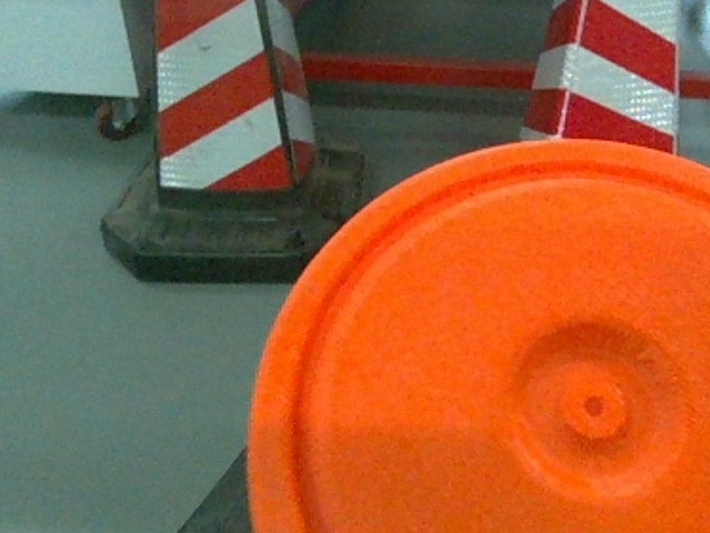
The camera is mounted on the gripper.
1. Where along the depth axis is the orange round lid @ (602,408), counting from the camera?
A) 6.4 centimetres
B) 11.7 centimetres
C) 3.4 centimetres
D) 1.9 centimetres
A
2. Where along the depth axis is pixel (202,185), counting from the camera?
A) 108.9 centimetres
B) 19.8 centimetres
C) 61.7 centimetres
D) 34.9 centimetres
A
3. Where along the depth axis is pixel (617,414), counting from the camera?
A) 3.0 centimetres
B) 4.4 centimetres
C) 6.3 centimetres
C
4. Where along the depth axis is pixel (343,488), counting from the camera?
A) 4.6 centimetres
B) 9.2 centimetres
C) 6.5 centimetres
C
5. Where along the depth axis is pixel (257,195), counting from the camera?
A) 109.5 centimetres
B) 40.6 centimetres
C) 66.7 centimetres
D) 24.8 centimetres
A
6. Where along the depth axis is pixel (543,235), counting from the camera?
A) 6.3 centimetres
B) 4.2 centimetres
A
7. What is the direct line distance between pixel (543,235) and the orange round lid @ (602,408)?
1.6 centimetres.
